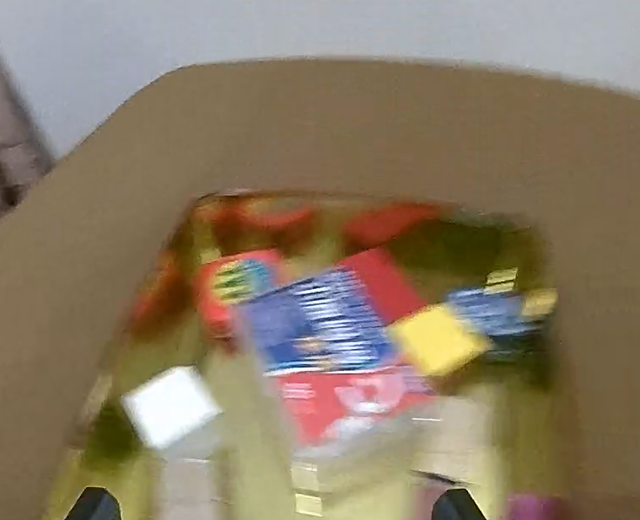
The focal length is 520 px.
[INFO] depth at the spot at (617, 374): 25cm
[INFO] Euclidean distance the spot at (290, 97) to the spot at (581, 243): 33cm
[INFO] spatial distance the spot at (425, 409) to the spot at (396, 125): 32cm
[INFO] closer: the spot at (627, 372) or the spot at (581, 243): The spot at (627, 372)
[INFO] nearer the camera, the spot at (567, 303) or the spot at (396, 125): The spot at (567, 303)
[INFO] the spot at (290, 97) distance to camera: 53cm
